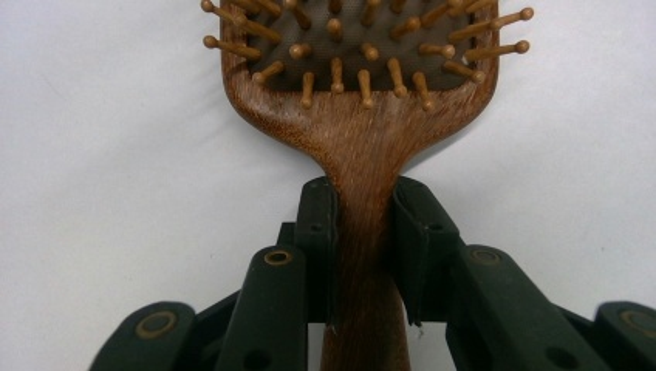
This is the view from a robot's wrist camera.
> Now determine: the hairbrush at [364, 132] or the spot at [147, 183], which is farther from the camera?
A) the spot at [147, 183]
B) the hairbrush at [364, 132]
A
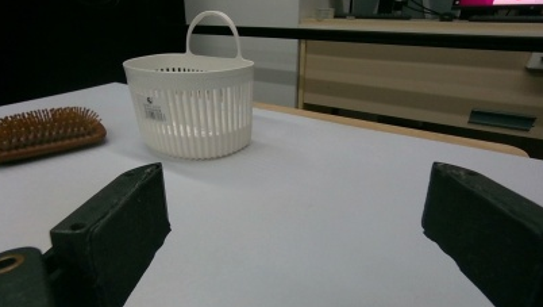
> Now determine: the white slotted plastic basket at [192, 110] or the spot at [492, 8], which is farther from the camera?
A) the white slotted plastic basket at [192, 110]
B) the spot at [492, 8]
B
